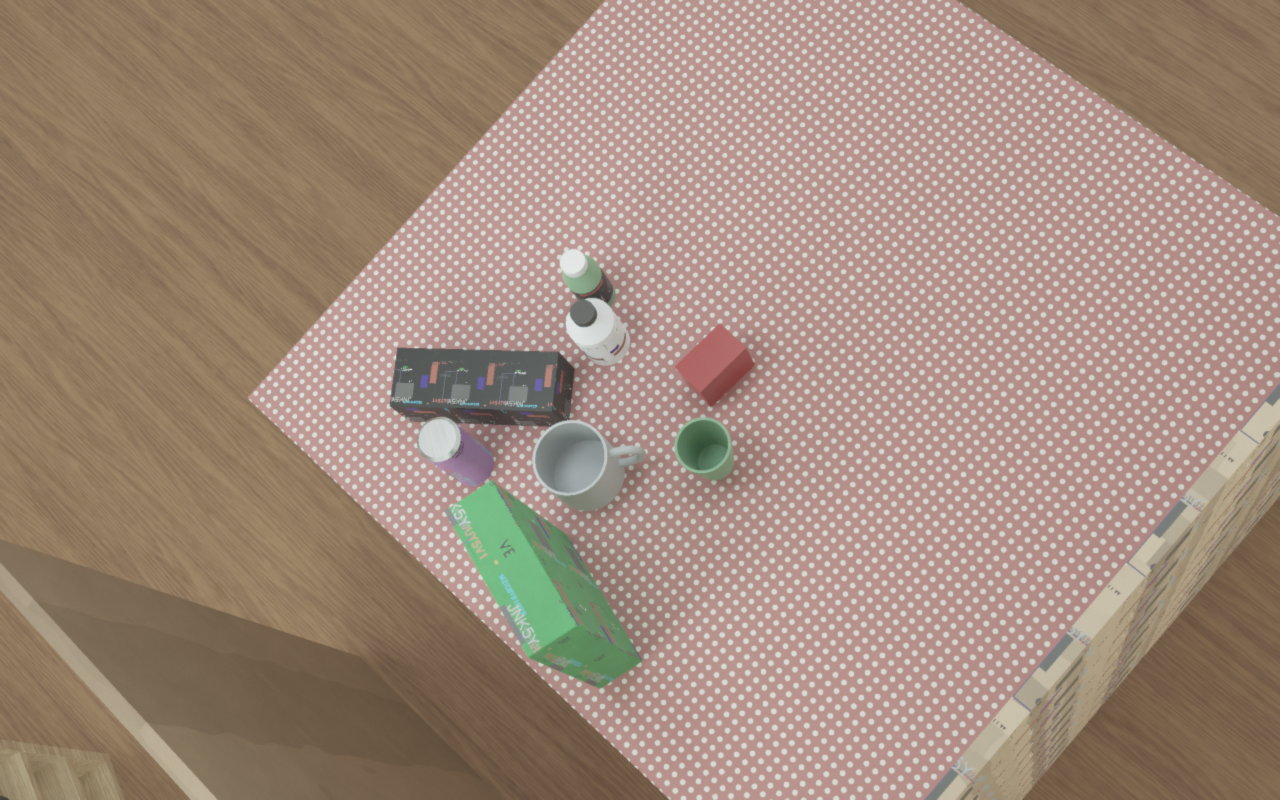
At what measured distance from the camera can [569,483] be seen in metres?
2.00

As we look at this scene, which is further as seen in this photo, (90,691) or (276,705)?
(90,691)

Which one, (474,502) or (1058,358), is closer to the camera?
(474,502)

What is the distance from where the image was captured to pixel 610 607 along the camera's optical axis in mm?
1951

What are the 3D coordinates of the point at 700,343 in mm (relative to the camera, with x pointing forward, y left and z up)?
(1943, -70, 65)

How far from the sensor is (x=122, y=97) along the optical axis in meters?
3.42

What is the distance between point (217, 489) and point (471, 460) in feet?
4.33

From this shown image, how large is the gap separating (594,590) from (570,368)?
11.02 inches

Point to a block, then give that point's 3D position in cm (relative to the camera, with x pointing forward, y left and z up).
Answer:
(715, 365), at (193.2, -8.7, 4.0)

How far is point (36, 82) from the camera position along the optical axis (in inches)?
136.91

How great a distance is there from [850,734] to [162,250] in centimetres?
197.7

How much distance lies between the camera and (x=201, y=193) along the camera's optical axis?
10.876 ft

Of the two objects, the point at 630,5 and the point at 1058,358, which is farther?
the point at 630,5

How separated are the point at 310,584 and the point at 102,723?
1.510 feet

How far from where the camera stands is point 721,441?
77.01 inches

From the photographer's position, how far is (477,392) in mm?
1984

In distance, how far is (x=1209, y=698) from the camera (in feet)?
8.68

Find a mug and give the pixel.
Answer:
(581, 465)

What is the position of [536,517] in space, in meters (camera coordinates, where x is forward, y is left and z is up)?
(1.844, 0.114, -0.129)
